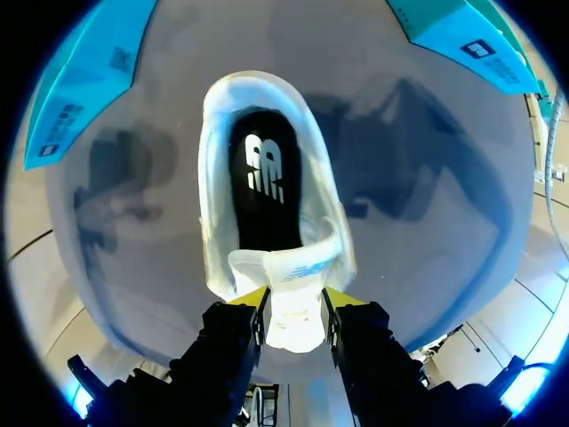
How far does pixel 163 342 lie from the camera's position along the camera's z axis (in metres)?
0.273

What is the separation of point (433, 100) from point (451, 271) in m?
0.294

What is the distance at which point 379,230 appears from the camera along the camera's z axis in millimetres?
217

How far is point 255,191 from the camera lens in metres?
0.156

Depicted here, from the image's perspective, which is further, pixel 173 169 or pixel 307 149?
pixel 173 169

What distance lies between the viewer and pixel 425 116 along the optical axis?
0.176m

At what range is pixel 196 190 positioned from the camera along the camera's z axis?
190 mm

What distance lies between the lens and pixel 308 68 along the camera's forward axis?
0.518 ft

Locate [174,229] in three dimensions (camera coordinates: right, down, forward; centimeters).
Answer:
(-15.6, 1.3, 20.1)

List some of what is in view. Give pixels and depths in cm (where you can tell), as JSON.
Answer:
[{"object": "shoe", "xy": [268, 107]}, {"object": "raised white tongue", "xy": [289, 271], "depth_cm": 9.6}, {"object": "black insole", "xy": [262, 190], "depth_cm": 15.6}]

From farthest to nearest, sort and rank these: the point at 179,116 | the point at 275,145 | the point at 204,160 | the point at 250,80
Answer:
1. the point at 179,116
2. the point at 275,145
3. the point at 204,160
4. the point at 250,80

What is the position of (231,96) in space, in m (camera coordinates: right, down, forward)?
(-0.030, -0.057, 0.069)

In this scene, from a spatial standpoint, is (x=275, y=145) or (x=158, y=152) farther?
(x=158, y=152)

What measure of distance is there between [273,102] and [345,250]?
0.275 feet

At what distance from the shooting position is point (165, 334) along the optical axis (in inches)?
10.32

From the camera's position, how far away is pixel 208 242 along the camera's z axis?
0.111m

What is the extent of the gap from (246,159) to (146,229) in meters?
0.187

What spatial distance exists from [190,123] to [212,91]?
138mm
